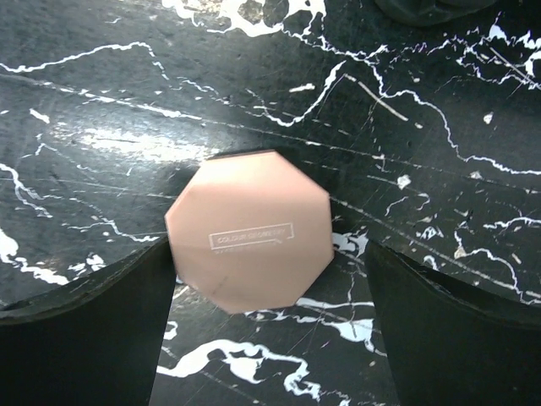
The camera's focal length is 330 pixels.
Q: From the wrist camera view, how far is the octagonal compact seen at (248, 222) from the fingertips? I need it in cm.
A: Approximately 2.9 cm.
